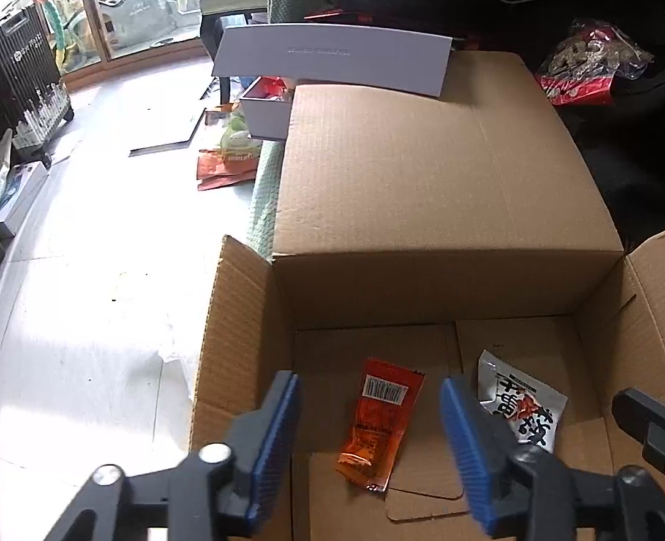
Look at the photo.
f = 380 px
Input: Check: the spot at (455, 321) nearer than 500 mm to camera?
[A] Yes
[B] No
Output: [A] Yes
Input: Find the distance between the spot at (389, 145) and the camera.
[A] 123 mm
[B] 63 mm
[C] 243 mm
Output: [C] 243 mm
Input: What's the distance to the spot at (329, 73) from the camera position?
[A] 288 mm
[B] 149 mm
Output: [A] 288 mm
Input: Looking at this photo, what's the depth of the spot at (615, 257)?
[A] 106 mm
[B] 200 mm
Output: [B] 200 mm
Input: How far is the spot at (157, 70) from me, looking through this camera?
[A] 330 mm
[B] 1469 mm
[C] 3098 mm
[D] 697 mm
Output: [B] 1469 mm
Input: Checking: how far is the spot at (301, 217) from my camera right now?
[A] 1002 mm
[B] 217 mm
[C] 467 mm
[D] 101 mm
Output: [B] 217 mm
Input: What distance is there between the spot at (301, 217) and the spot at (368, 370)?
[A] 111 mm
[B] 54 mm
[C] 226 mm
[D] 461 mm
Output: [A] 111 mm
